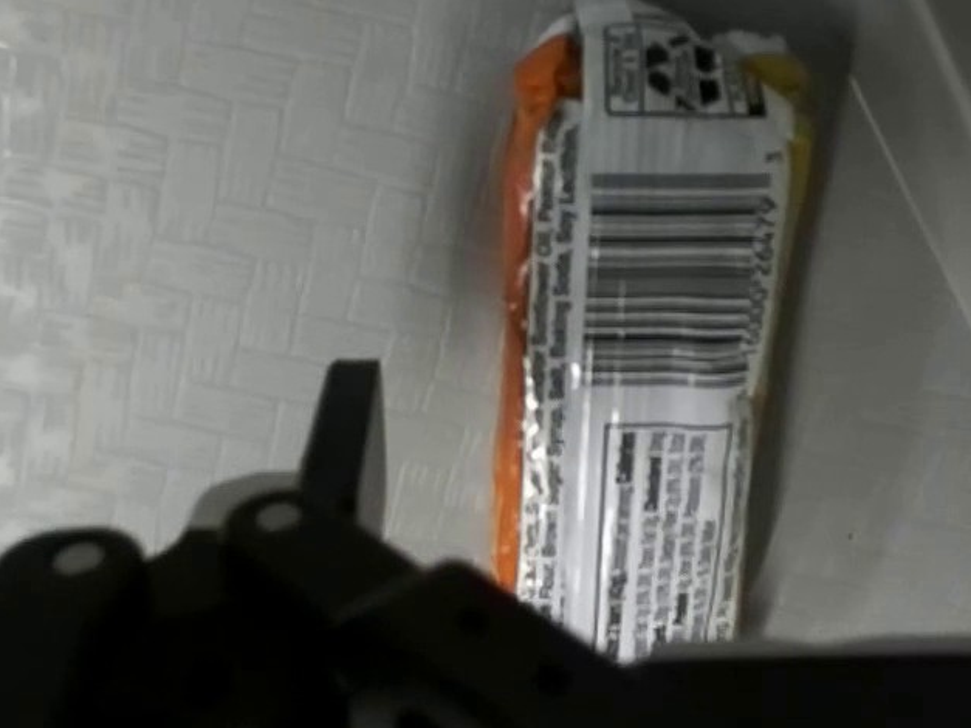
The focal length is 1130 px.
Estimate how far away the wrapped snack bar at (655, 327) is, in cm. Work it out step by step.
Real span ~ 4.0 cm
Opposite edges: (504, 304), (774, 345)
Apparent span = sqrt((774 - 504)**2 + (345 - 304)**2) = 273 px
Depth = focal length * real span / apparent span = 1130 * 4.0 / 273 = 16.6 cm
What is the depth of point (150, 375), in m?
0.192
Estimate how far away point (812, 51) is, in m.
0.175
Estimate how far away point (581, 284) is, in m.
0.159
